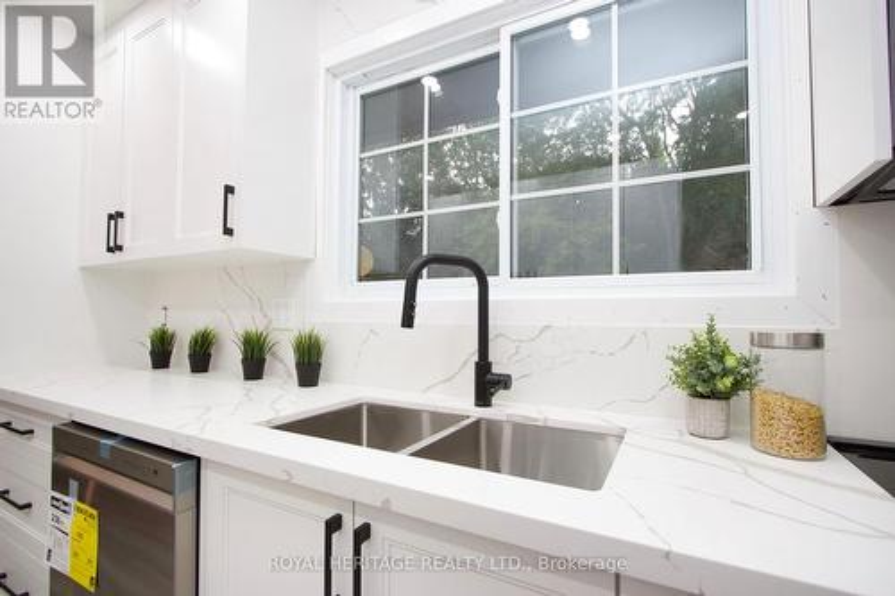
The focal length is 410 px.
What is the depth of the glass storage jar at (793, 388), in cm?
79.7
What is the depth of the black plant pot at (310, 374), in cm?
147.5
